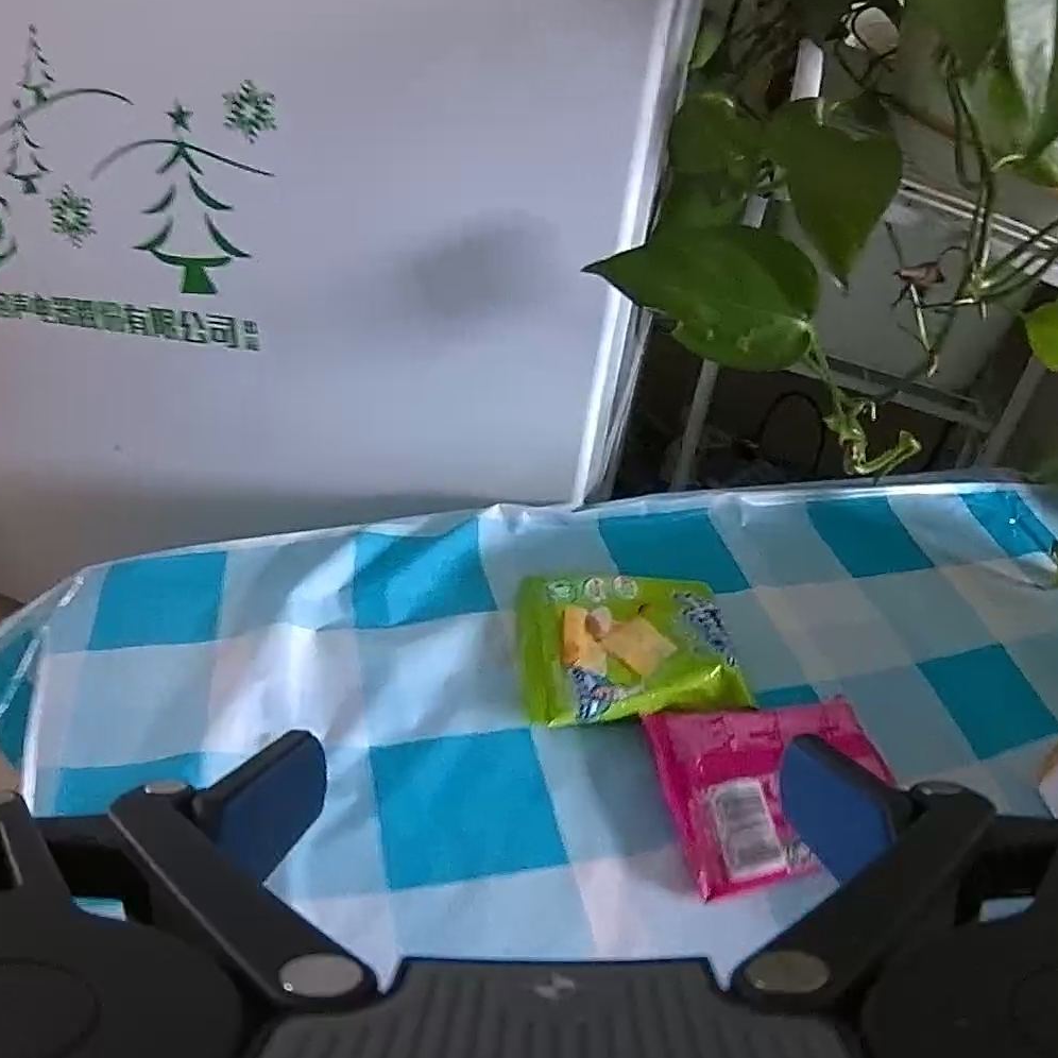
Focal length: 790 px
Hooking the green tree logo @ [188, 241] and towing it rightward across the picture would take it which way, toward the centre or away from the centre?
Toward the centre
In a top-to-bottom list of what's in the photo, would the green tree logo be placed after the green cracker packet @ [607, 649]?
No
Which side of the green cracker packet @ [607, 649], left or right as the camera sees it, would you poke so that it slides farther from the green tree logo?
Left
For a loop over y counting down from height-1 in top-left-origin pixel coordinates, which is reached first, the green tree logo or the green cracker packet @ [607, 649]?
The green cracker packet
